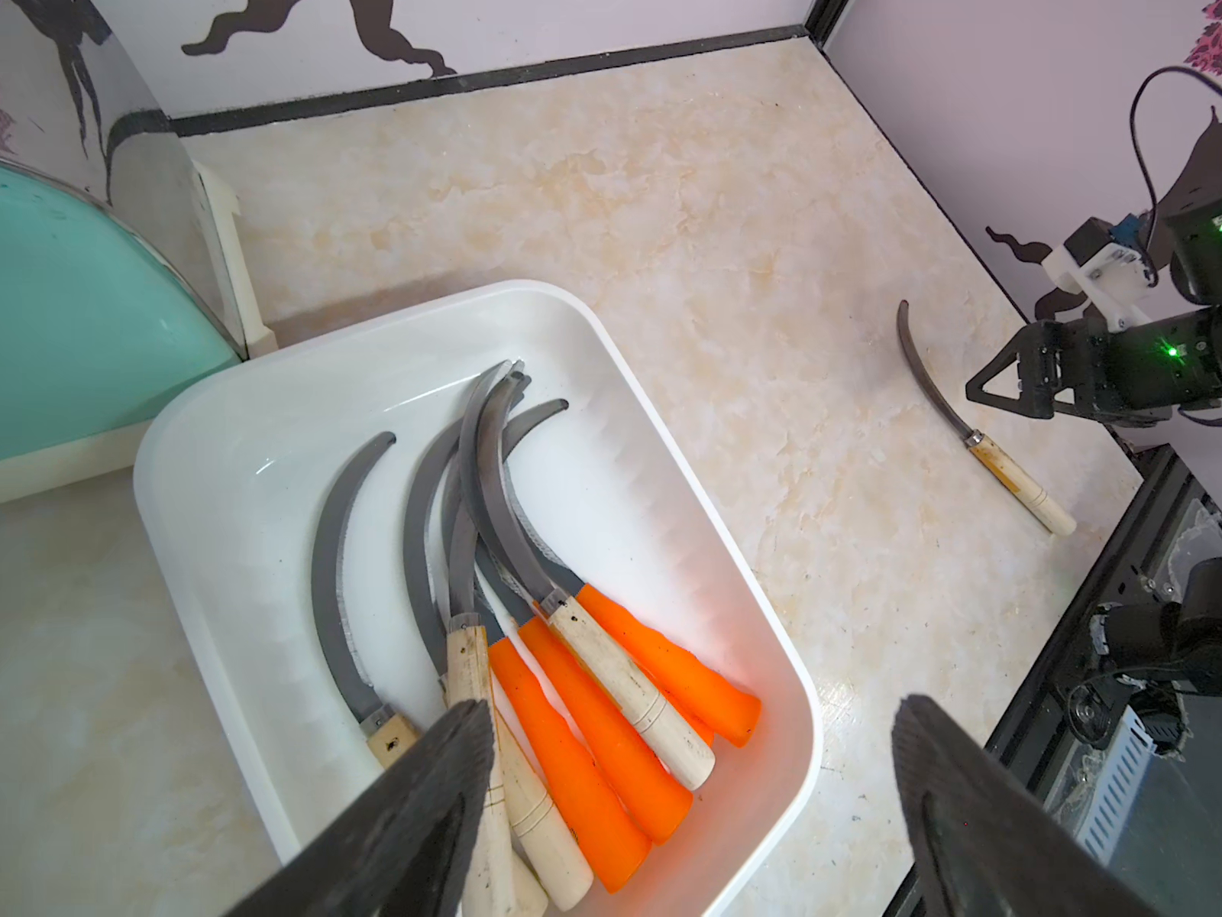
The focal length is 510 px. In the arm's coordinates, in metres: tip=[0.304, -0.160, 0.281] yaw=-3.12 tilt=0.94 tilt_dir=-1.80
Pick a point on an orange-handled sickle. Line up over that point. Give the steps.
Orange-handled sickle: at (613, 842)
Where the gripper would land: (554, 701)
Error right in the image ≈ 0.039 m
Error up in the image ≈ -0.067 m
Image right, in the arm's axes = (cos(yaw), sin(yaw)) = (cos(-3.12), sin(-3.12)) = (-1.000, -0.022)
Image up, in the arm's axes = (-sin(yaw), cos(yaw)) = (0.022, -1.000)
Move = error right × image right + error up × image up = 0.039 × (-1.000, -0.022) + (-0.067) × (0.022, -1.000) = (-0.040, 0.066) m
Goal = tip + move = (0.304, -0.160) + (-0.040, 0.066) = (0.264, -0.094) m
Distance to move = √((-0.040)² + 0.066²) = 0.077 m
Lined up before the move (within 0.02 m)? 0.077 ≥ 0.02, so no
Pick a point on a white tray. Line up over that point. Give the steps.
White tray: at (247, 447)
Where the gripper would land: (554, 701)
Error right in the image ≈ -0.183 m
Error up in the image ≈ 0.122 m
Image right, in the arm's axes = (cos(yaw), sin(yaw)) = (cos(-3.12), sin(-3.12)) = (-1.000, -0.022)
Image up, in the arm's axes = (-sin(yaw), cos(yaw)) = (0.022, -1.000)
Move = error right × image right + error up × image up = -0.183 × (-1.000, -0.022) + 0.122 × (0.022, -1.000) = (0.186, -0.118) m
Goal = tip + move = (0.304, -0.160) + (0.186, -0.118) = (0.490, -0.278) m
Distance to move = √(0.186² + (-0.118)²) = 0.220 m
Lined up before the move (within 0.02 m)? 0.220 ≥ 0.02, so no
